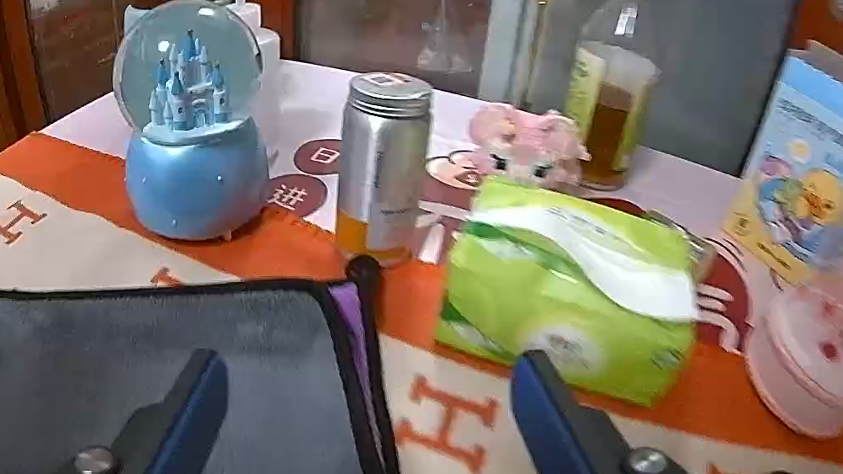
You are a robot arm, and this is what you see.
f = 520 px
Q1. Suppose another picture is butted against this photo's left edge. Is the blue snow globe nearer that shared border than the opposite edge?
A1. yes

Q2. If the arm must grab whichever item is horizontally nearer the right edge of the image, which does it take, the green tissue pack or the blue snow globe?
A2. the green tissue pack

Q3. Between saying the green tissue pack is on the photo's right and saying it is on the photo's left, which is accurate, the second or the first?
A3. the first

Q4. If depth keying removed only the more distant of the bottle at (617,58) and the green tissue pack, would the green tissue pack disappear from the picture?
A4. no

